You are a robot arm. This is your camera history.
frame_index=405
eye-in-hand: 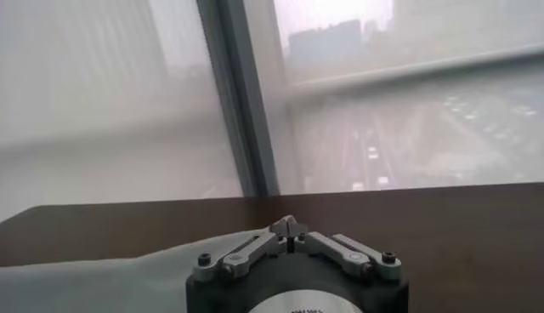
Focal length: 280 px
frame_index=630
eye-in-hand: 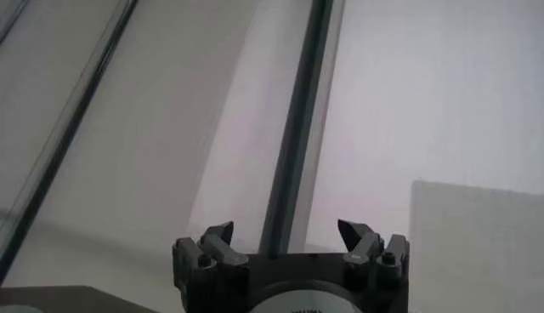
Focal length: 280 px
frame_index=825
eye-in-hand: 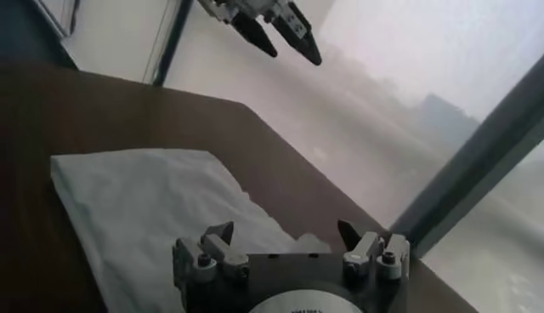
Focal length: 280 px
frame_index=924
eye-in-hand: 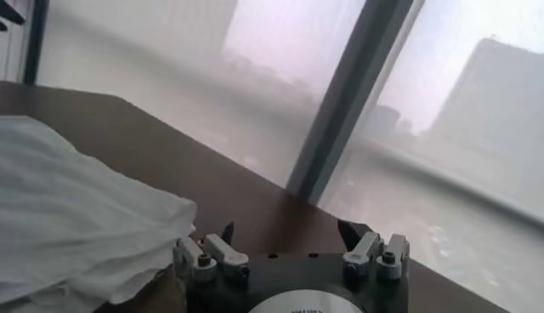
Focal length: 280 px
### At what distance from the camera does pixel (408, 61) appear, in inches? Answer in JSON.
{"result_in": 27.4}

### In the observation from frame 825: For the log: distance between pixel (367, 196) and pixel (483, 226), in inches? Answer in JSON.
{"result_in": 10.7}

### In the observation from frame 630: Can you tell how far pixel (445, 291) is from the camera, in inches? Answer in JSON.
{"result_in": 30.0}

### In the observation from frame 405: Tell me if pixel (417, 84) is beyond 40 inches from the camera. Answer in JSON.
{"result": false}

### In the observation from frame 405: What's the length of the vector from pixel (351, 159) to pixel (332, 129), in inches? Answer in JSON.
{"result_in": 3.2}

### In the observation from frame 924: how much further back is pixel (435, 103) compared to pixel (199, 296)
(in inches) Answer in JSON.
{"result_in": 21.1}

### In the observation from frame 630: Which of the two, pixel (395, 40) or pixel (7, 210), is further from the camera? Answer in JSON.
{"result": "pixel (7, 210)"}

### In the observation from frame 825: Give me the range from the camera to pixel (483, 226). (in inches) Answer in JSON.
{"result_in": 25.3}

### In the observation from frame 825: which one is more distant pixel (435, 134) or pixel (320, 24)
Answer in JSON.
{"result": "pixel (320, 24)"}

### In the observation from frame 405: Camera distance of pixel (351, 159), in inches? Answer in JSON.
{"result_in": 25.0}

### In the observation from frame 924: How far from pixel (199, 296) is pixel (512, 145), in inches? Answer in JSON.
{"result_in": 29.8}

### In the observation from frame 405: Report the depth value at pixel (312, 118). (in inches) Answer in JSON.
{"result_in": 24.6}

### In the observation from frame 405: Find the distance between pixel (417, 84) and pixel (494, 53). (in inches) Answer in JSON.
{"result_in": 5.4}

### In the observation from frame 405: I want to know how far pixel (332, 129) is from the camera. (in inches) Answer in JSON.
{"result_in": 24.5}

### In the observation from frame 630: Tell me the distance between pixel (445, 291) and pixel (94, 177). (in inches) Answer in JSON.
{"result_in": 53.7}

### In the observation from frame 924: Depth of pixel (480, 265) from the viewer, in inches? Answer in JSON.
{"result_in": 27.1}

